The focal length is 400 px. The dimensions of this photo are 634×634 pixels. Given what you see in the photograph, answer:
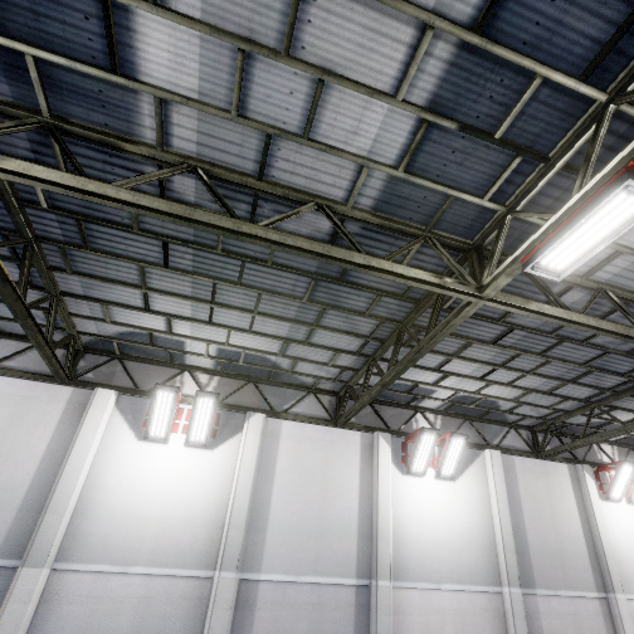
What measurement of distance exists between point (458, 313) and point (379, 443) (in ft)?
22.5

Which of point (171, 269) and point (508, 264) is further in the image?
point (171, 269)

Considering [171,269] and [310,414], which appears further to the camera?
[310,414]

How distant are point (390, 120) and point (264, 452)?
9.45m

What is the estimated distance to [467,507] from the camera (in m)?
12.4

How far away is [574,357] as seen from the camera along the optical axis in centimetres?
992

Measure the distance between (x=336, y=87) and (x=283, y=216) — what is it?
73.8 inches

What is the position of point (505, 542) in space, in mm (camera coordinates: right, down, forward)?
(5731, 6828, 11864)

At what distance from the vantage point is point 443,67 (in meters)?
4.53

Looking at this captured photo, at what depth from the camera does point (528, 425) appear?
14.4 meters

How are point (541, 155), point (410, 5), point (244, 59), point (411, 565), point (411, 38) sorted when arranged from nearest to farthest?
point (410, 5) < point (411, 38) < point (244, 59) < point (541, 155) < point (411, 565)

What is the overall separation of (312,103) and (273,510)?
9.90 metres

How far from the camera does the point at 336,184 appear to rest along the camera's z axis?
6136 mm

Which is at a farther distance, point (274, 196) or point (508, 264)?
point (274, 196)

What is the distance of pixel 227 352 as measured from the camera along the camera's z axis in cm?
1145

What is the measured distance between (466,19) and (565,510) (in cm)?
1499

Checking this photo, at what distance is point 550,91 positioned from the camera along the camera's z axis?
15.0 feet

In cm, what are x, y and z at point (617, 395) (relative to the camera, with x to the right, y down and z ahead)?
(903, 236, 1139)

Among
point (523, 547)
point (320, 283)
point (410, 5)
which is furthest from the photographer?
point (523, 547)

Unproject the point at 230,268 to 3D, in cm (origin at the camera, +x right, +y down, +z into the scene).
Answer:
(-168, -98, 819)

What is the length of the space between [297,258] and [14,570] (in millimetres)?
8957

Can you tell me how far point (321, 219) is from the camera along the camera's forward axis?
679 centimetres

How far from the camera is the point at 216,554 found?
10.2 m
